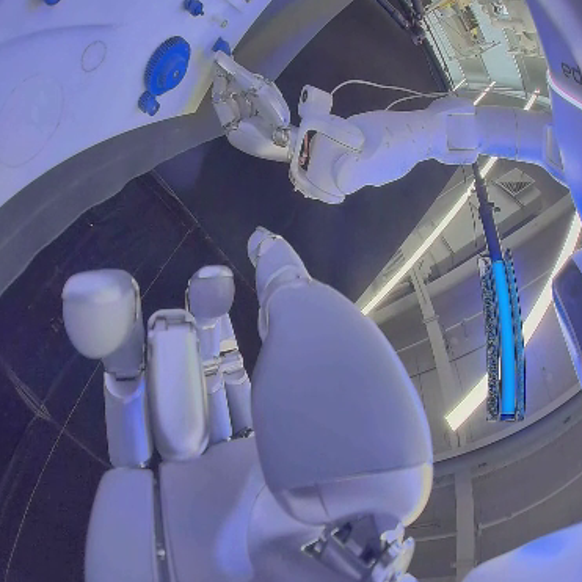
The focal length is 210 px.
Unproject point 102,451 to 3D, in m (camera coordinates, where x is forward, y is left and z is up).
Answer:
(0.444, 0.625, -0.426)

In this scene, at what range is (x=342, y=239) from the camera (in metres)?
1.23

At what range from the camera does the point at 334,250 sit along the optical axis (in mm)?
1247

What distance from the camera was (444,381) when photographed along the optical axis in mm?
1860

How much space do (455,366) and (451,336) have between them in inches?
11.79

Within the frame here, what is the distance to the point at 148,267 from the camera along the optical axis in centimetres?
69.5

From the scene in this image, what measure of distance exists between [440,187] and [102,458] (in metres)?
2.15

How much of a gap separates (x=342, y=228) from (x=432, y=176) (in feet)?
2.50

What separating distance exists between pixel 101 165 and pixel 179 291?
639 mm

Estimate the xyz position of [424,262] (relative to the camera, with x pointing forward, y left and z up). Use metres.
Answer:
(3.022, -2.122, 0.382)

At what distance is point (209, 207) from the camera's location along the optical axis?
835 mm

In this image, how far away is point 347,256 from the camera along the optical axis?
1.30 m

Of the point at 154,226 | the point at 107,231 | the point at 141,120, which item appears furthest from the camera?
the point at 154,226

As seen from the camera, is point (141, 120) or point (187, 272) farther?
point (187, 272)

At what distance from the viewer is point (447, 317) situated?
7.459ft

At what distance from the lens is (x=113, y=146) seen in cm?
18.5

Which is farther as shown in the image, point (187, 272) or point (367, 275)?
point (367, 275)

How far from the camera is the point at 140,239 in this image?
666 mm

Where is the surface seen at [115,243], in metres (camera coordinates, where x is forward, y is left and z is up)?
(0.587, 0.621, 0.148)

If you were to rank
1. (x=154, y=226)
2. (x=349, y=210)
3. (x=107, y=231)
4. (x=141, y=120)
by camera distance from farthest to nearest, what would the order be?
1. (x=349, y=210)
2. (x=154, y=226)
3. (x=107, y=231)
4. (x=141, y=120)

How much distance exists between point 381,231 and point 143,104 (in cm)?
135.4

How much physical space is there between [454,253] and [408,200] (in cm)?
247.8

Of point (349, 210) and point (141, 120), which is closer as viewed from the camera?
point (141, 120)
